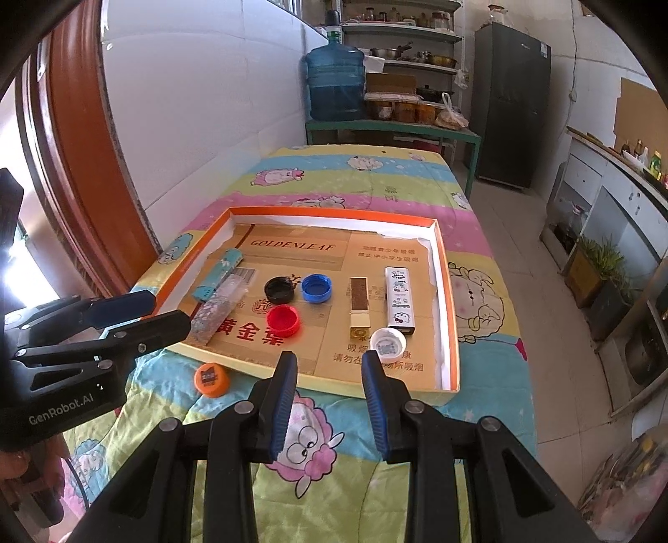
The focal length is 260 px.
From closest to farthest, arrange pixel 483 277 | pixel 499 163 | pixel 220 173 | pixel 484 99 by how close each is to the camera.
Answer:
pixel 483 277, pixel 220 173, pixel 484 99, pixel 499 163

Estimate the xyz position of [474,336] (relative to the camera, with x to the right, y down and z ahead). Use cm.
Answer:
(14.1, 4.4, 22.2)

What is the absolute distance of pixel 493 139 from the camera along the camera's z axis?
4.850ft

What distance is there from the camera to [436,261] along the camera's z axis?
28.3 cm

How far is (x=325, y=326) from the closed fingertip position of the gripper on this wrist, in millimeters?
111

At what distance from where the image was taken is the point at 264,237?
34.6cm

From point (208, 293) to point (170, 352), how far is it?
0.08 m

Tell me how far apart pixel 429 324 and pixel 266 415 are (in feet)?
0.65

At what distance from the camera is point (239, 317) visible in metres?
0.25

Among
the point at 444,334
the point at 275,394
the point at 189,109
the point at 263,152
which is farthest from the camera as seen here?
the point at 263,152

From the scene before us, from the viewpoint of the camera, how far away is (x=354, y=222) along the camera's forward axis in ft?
1.10

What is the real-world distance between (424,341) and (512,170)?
230.1 cm

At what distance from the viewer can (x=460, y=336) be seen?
22.4 centimetres

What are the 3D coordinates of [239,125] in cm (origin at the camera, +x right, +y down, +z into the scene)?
(-22.7, -41.2, 51.0)

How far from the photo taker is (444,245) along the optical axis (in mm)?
321

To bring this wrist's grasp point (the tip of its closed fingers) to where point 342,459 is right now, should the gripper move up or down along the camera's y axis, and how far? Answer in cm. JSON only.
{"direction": "down", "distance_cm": 8.6}

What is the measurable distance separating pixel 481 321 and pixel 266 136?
0.75m

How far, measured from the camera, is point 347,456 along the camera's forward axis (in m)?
0.16

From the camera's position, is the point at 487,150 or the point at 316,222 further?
the point at 487,150

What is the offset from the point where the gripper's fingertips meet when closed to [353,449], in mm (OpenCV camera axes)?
(16, 80, 34)

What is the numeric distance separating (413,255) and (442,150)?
209.2 centimetres

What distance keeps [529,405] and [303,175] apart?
55.1 centimetres

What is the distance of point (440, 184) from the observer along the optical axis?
0.47 meters

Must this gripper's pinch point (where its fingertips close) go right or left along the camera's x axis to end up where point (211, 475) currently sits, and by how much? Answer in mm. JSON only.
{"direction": "left", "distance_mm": 31}

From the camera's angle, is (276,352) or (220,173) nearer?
(276,352)

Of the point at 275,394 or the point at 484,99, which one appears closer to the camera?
the point at 275,394

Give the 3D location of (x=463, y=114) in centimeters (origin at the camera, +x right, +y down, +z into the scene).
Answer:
(116.7, -156.2, 163.2)
